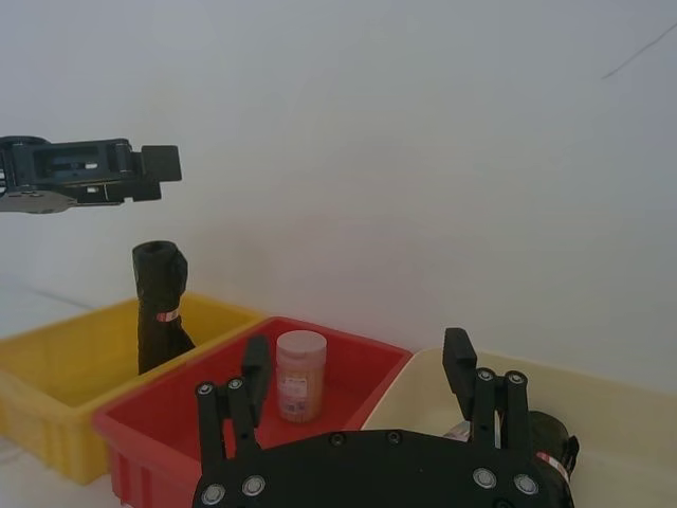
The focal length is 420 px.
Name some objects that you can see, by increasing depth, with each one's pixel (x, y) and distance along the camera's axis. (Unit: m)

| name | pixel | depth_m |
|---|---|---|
| red plastic bin | [150, 433] | 0.348 |
| yellow plastic bin | [627, 435] | 0.379 |
| pink lidded jar | [300, 355] | 0.396 |
| black plastic bag roll | [160, 268] | 0.417 |
| yellow plastic bin | [53, 378] | 0.450 |

